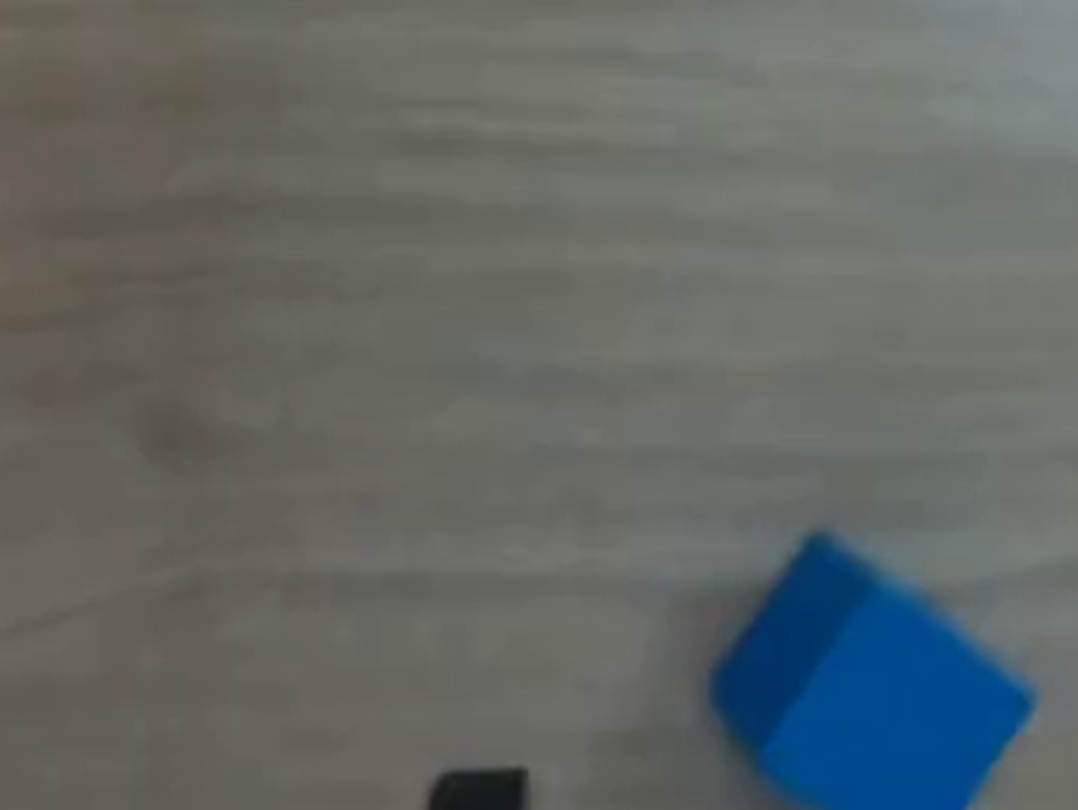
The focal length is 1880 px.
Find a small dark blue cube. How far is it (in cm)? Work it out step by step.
Pixel: (866, 706)
Endpoints: (752, 624), (982, 786)
Span in the image = sqrt((982 - 752)**2 + (786 - 624)**2) = 281 px
Real span ~ 3.4 cm
Distance from the camera = focal length * real span / span in the image = 1880 * 3.4 / 281 = 22.7 cm
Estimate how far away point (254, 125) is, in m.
0.226
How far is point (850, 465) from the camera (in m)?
0.244
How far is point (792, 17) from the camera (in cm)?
24.0
